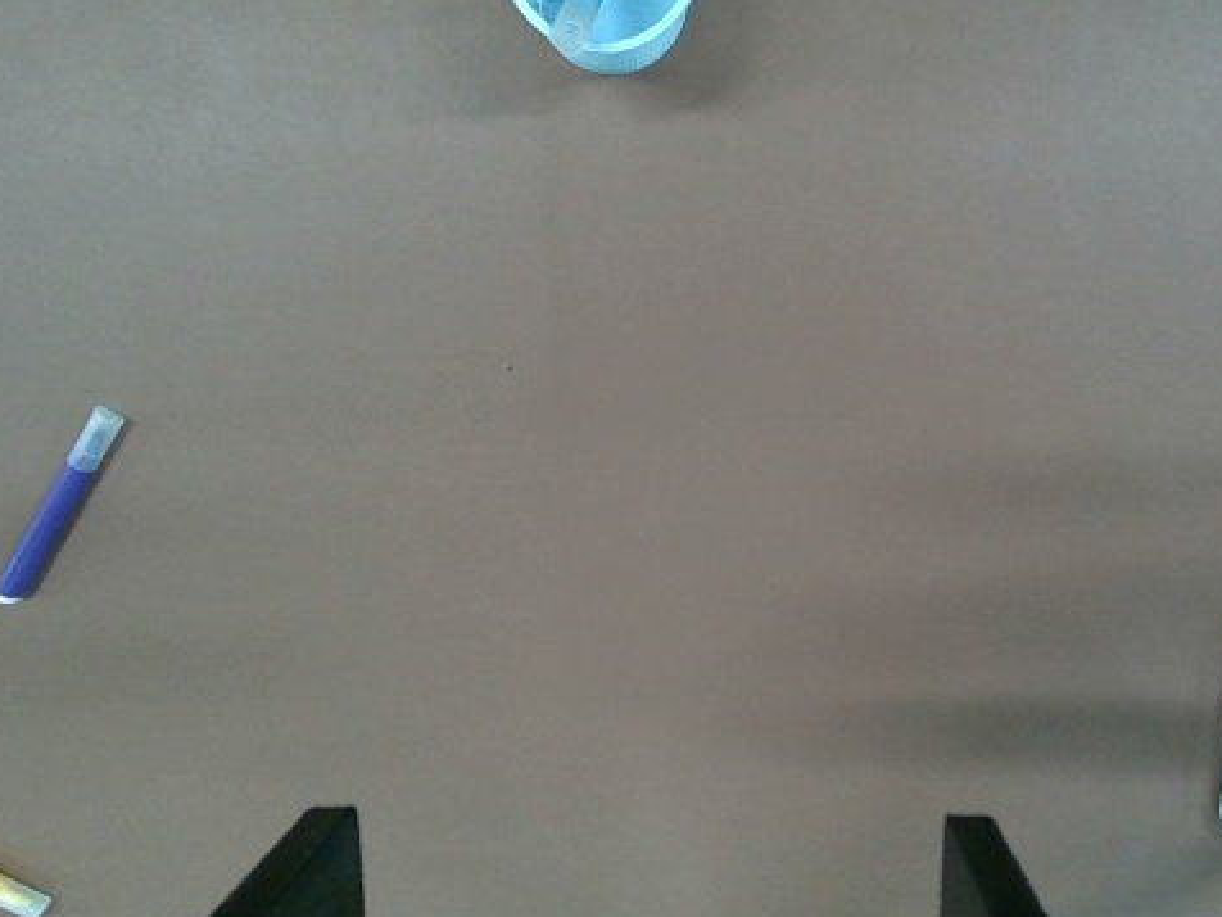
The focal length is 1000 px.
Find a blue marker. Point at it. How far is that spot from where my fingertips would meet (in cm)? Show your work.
Where the fingertips would meet: at (662, 836), depth ≈ 16.4 cm
Blue marker: at (73, 481), depth ≈ 56.1 cm
Ahead = object depth − fingertip depth = 56.1 − 16.4 = 39.7 cm
Right of the fingertips ≈ -36.2 cm
Down from the fingertips ≈ -5.5 cm
Distance = √(ahead² + right² + down²) = √(39.7² + (-36.2)² + (-5.5)²) = 54.0 cm
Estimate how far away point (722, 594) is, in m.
0.608
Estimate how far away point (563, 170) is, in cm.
54.5
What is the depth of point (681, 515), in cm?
59.5
